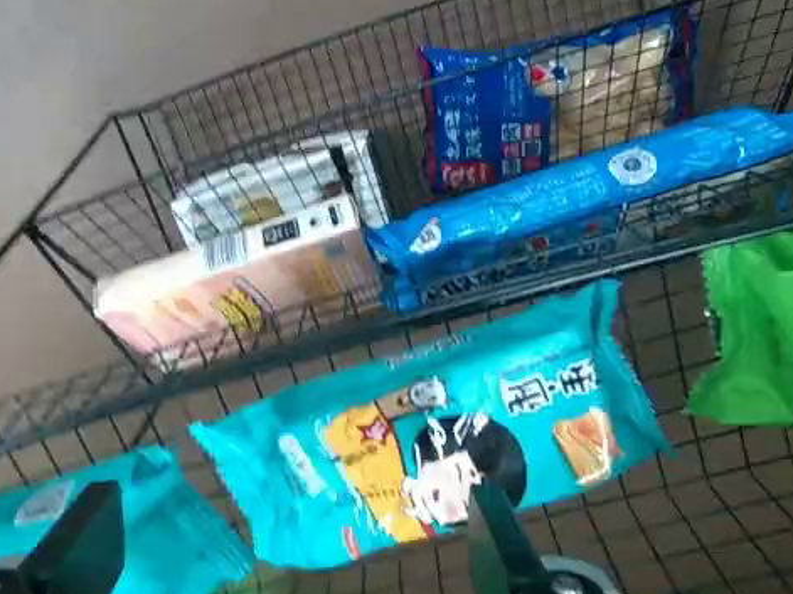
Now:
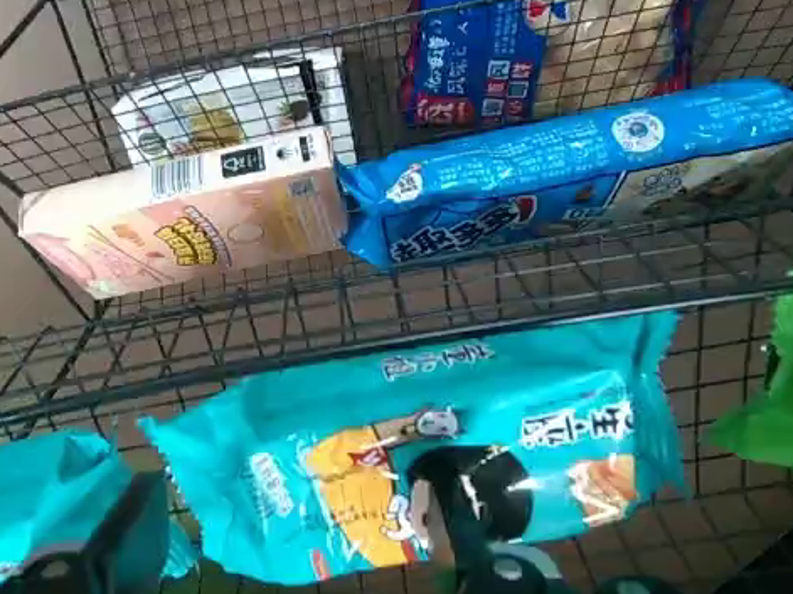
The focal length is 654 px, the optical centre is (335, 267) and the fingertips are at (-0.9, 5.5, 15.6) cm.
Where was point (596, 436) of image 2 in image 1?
[568, 395]
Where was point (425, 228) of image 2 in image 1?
[450, 275]
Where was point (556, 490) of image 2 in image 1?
[545, 453]
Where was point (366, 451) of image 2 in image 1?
[371, 423]
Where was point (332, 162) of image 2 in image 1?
[358, 224]
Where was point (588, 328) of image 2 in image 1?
[550, 308]
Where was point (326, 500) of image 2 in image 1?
[349, 480]
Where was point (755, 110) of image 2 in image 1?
[740, 134]
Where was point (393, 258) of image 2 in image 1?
[424, 305]
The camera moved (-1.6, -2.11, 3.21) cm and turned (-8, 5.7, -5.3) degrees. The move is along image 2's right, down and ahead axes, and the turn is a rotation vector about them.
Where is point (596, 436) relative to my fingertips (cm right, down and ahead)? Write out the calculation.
In image 1: (568, 395)
Lens distortion: small
Corrected for the turn = (568, 395) rotated by (8, -5.7, 5.3) degrees = (485, 317)
Parallax in y = 317 - 436 = -119 px
Pixels from centre = 317 - 267 = 50 px
Depth = (focal length * move down - pixels from centre * move ahead) / parallax = (654 * (-2.11) - 50 * 3.21) / (-119) = (-1379.94 - 160.5) / (-119) = -1540.44 / (-119) = 12.9 cm
Right of the camera = (x - centre x) * depth / focal length = (596 - 335) * 12.9 / 654 = 5.1 cm
Down from the camera = (y - centre y) * depth / focal length = (436 - 267) * 12.9 / 654 = 3.3 cm
From the fingertips = (right, down, depth) - fingertips = (5.1, 3.3, 12.9) - (-0.9, 5.5, 15.6) = (6.0, -2.2, -2.7) cm
Is that point where the fingertips would close? no
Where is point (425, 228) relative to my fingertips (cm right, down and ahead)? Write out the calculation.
In image 1: (450, 275)
Lens distortion: small
Corrected for the turn = (450, 275) rotated by (8, -5.7, 5.3) degrees = (387, 191)
Parallax in x = 387 - 425 = -38 px
Pixels from centre = 387 - 335 = 52 px
Depth = (focal length * move right - pixels from centre * move ahead) / parallax = (654 * (-1.6) - 52 * 3.21) / (-38) = (-1046.4 - 166.92) / (-38) = -1213.32 / (-38) = 31.9 cm
Right of the camera = (x - centre x) * depth / focal length = (425 - 335) * 31.9 / 654 = 4.4 cm
Down from the camera = (y - centre y) * depth / focal length = (228 - 267) * 31.9 / 654 = -1.9 cm
From the fingertips = (right, down, depth) - fingertips = (4.4, -1.9, 31.9) - (-0.9, 5.5, 15.6) = (5.3, -7.4, 16.3) cm
Is that point where the fingertips would close? no
